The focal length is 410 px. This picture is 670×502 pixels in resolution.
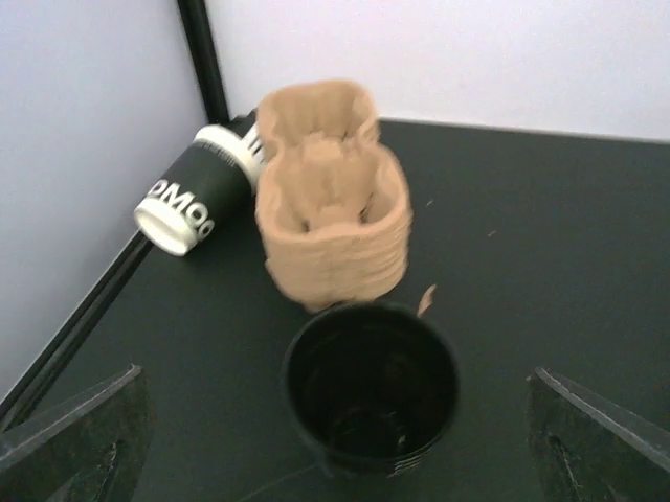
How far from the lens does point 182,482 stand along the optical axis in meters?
0.262

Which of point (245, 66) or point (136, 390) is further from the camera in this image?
point (245, 66)

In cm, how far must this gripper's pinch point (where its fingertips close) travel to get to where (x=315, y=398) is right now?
16.0

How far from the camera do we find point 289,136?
0.396 m

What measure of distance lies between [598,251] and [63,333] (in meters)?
0.525

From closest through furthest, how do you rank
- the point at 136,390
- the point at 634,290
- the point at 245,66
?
the point at 136,390 → the point at 634,290 → the point at 245,66

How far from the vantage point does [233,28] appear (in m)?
0.553

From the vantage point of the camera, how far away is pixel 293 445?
276 mm

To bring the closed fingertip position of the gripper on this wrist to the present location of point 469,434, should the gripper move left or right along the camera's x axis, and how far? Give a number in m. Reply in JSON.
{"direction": "right", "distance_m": 0.090}

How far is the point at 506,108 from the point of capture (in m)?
0.555

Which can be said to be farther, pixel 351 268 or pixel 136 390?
pixel 351 268

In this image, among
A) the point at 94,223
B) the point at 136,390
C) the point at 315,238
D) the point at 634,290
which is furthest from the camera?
the point at 94,223

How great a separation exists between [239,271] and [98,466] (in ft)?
1.034

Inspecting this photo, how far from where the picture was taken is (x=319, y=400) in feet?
0.824

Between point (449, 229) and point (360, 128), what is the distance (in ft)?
0.494

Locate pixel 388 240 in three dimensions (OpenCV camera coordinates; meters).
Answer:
(0.034, -0.009, 0.267)

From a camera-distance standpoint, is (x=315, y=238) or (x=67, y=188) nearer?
(x=315, y=238)

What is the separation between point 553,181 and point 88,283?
0.532 metres

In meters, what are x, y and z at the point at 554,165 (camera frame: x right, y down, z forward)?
(0.267, -0.108, 0.498)

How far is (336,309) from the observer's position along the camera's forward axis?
0.227 m

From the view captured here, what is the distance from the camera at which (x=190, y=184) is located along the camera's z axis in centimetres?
37.5

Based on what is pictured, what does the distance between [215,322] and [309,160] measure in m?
0.158

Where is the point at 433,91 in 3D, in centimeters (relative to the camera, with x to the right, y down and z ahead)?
(13.4, -22.2, 55.8)

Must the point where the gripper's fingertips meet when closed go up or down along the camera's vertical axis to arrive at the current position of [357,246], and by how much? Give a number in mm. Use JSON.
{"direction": "up", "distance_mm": 38}

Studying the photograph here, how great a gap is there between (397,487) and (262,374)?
4.89 inches

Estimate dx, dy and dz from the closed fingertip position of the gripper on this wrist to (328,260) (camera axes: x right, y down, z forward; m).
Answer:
(-0.006, -0.029, 0.170)

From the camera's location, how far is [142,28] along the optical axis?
465mm
